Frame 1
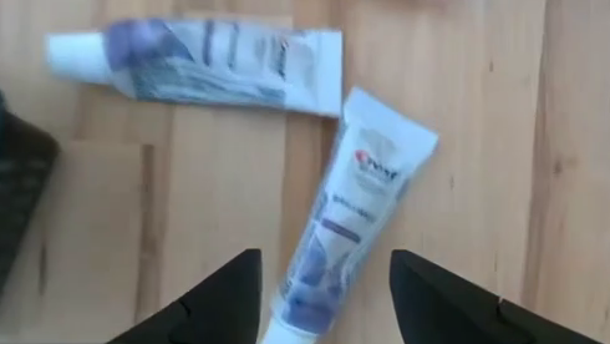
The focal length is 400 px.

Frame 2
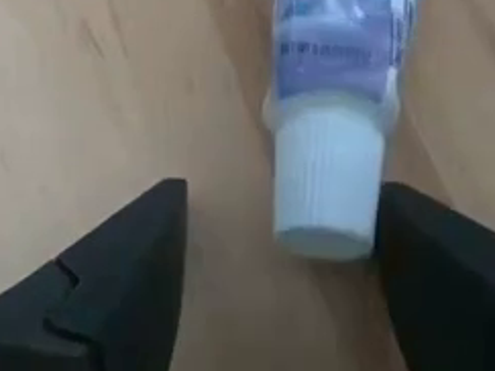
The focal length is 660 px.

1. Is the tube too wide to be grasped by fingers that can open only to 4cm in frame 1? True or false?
False.
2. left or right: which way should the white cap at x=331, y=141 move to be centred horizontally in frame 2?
left
